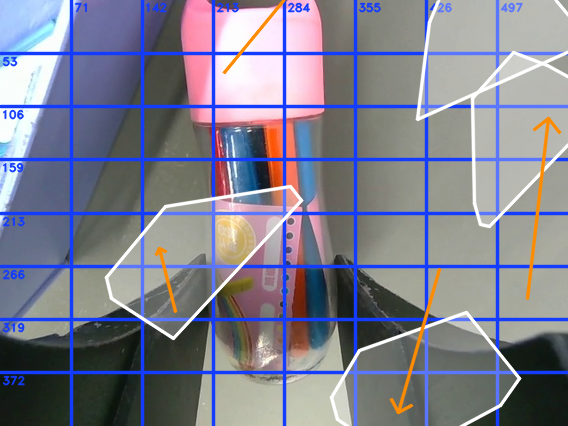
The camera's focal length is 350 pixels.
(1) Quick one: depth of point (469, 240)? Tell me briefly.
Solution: Point (469, 240) sits about 159 millimetres away.
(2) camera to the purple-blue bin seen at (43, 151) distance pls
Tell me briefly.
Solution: It's 74 millimetres away.
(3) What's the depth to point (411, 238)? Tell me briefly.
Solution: About 157 millimetres from the camera.
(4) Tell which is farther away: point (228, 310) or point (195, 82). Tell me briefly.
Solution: Point (228, 310) is further.
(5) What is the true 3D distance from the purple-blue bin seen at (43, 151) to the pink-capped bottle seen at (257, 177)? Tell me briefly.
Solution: ~54 millimetres
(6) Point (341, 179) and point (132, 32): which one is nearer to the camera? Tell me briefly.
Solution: Point (132, 32).
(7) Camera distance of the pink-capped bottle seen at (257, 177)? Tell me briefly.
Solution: Close to 106 millimetres.
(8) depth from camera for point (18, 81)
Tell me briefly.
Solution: Point (18, 81) sits about 110 millimetres away.
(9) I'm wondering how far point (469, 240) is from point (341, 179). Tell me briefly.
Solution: ~68 millimetres
